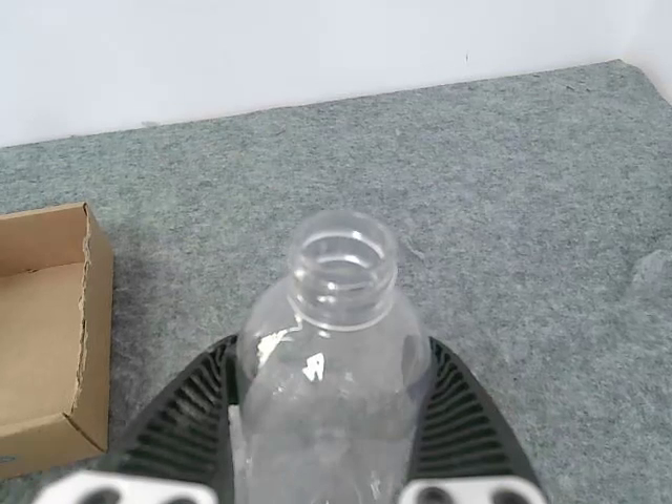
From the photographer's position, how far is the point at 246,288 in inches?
15.36

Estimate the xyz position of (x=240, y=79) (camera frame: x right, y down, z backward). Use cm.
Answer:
(-10.0, -19.0, -52.7)

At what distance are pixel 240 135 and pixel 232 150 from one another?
2.4 cm

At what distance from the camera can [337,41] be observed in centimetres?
51.7

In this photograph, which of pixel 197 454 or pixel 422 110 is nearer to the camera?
pixel 197 454

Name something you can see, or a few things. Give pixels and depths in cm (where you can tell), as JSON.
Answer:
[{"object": "box", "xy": [64, 315], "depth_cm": 38.0}, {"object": "uncapped clear bottle", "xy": [337, 303]}]

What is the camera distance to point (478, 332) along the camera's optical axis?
365 mm

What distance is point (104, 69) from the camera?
489mm

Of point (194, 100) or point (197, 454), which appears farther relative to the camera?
point (194, 100)

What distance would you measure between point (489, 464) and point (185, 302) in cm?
33.8

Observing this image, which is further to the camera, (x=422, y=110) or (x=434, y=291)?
(x=422, y=110)

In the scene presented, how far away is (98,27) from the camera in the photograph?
0.46 meters

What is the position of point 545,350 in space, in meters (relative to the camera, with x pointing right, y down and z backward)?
(0.159, 0.074, -0.356)

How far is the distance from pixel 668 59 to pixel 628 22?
0.06 metres

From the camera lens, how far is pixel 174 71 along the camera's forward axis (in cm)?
50.7

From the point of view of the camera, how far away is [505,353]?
354 mm

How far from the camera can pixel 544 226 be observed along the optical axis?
0.43m

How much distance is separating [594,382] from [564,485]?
0.261ft
